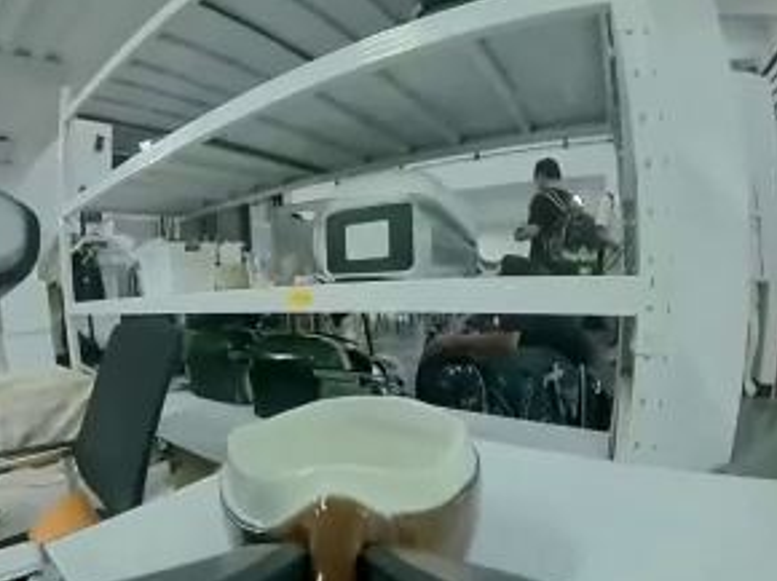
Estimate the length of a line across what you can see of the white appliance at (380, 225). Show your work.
Physical span ≈ 34.4 cm
Endpoints: (317, 228), (472, 222)
Span in the image = sqrt((472 - 317)^2 + (228 - 222)^2) = 155 px
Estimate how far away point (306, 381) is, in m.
1.058
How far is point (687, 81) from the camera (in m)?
0.349
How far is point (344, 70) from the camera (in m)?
0.611
